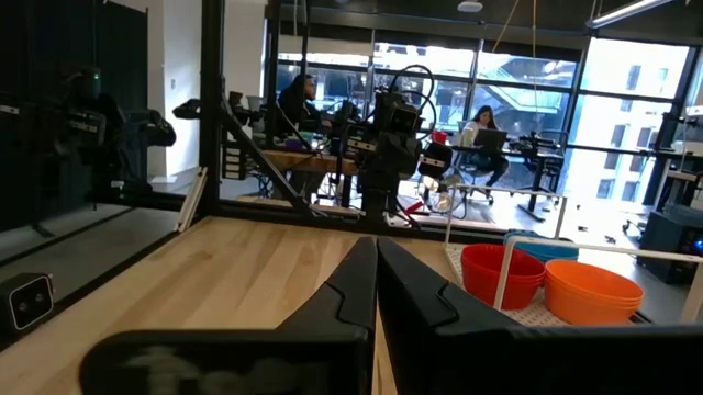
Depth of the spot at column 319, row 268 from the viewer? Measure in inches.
Maybe 23.0 in.
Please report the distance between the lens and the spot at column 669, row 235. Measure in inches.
Approximately 113.7 in.
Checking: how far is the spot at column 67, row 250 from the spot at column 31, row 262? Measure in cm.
~19.3 cm
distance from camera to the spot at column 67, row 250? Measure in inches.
About 86.0 in from the camera.
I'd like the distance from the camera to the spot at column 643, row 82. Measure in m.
Looks like 4.352 m.
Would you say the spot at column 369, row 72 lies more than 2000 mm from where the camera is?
yes
